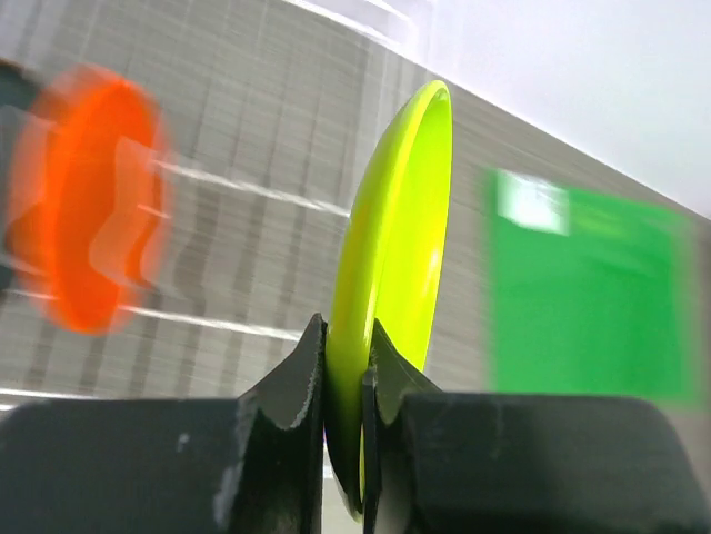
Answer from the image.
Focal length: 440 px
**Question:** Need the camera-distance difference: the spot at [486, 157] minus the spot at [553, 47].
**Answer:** ~72 millimeters

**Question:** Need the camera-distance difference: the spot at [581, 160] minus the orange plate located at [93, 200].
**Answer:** ~270 millimeters

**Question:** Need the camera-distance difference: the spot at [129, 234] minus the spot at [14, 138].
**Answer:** ~43 millimeters

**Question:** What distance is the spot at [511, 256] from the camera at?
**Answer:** ~456 millimeters

